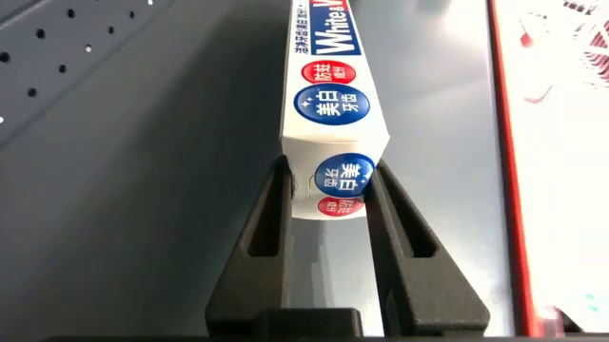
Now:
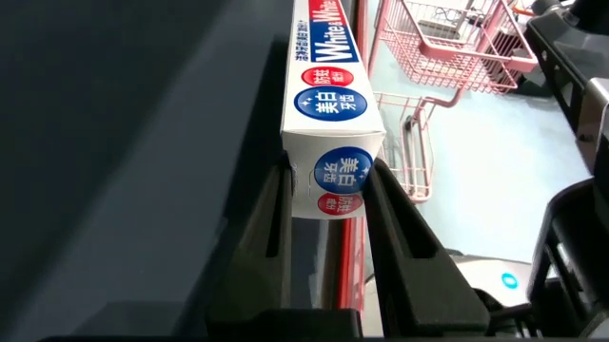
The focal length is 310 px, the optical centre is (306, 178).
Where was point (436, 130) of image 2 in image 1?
hidden
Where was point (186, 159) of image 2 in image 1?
hidden
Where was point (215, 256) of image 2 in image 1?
hidden
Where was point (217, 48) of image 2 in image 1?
hidden
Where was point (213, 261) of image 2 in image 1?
hidden
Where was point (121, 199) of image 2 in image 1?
hidden
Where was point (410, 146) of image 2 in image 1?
hidden
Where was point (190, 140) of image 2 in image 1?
hidden
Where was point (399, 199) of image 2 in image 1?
on the gripper
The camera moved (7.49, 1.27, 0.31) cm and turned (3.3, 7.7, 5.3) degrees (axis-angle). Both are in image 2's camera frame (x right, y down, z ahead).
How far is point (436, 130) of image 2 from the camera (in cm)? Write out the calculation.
Match in image 1: hidden, so can't triangulate
Depth ≈ 162.1 cm
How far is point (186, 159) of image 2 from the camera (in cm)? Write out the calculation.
Match in image 1: hidden, so can't triangulate
Depth ≈ 19.3 cm
